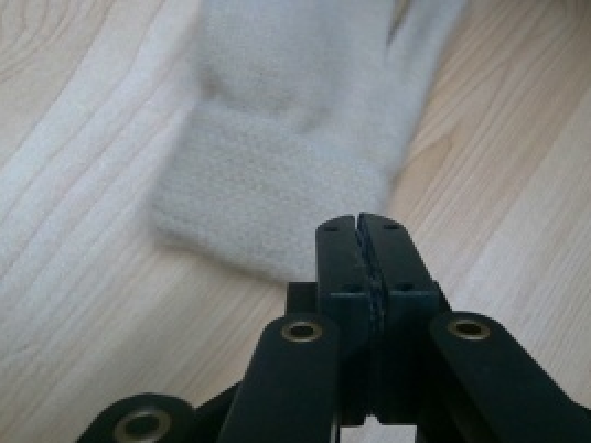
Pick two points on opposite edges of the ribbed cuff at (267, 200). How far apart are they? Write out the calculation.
Real span: about 5.1 cm
Opposite edges: (238, 268), (296, 135)
Span in pixels = sqrt((296 - 238)^2 + (268 - 135)^2) = 145 px
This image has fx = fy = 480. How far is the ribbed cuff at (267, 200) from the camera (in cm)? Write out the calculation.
Distance = focal length * real span / span in pixels = 480 * 5.1 / 145 = 16.9 cm
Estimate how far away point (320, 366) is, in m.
0.070
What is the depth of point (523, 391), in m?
0.063
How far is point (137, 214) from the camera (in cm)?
16.7
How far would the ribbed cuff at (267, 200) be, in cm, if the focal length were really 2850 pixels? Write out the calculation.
Distance = focal length * real span / span in pixels = 2850 * 5.1 / 145 = 100.2 cm
